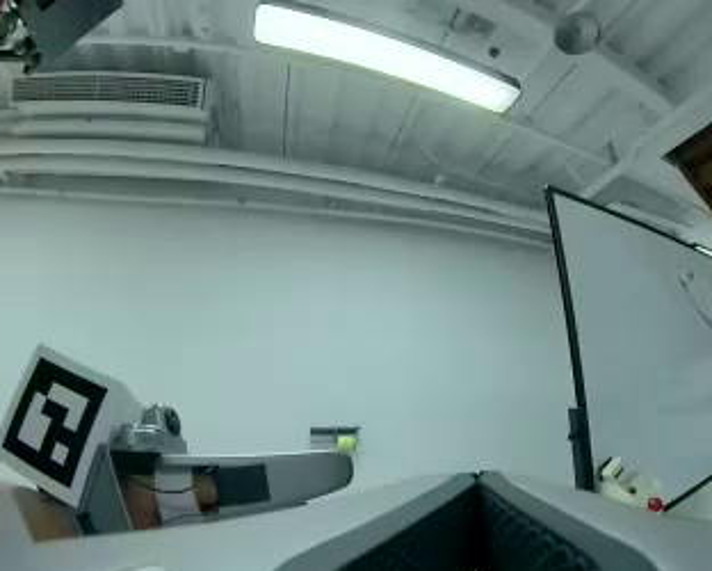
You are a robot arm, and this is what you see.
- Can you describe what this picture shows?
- An upward-tilted view of a room with a pale wall, a ceiling with pipes and a bright light, a whiteboard on the right, and a gray device and a box with a printed marker at the lower left.
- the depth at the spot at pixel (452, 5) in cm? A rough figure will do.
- approximately 136 centimetres
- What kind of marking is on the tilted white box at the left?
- a black and white square fiducial marker
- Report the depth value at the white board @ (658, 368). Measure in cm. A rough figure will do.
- approximately 68 centimetres
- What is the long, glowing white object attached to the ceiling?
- a light fixture
